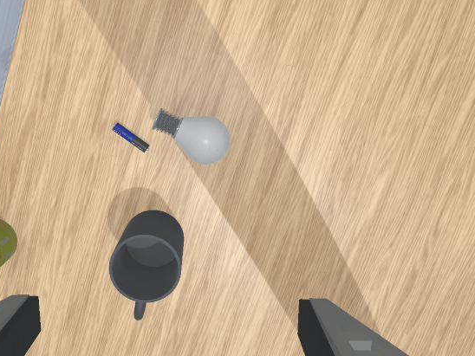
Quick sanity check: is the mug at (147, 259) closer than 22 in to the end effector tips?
yes

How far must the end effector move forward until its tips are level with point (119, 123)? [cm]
Around 34.5 cm to go.

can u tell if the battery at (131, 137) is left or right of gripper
Pretty sure it's left.

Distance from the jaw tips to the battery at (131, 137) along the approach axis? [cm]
That'd be 34.0 cm.

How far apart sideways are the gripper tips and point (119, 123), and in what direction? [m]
Looks like 0.088 m to the left.

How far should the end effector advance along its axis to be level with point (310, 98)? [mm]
355 mm or so.

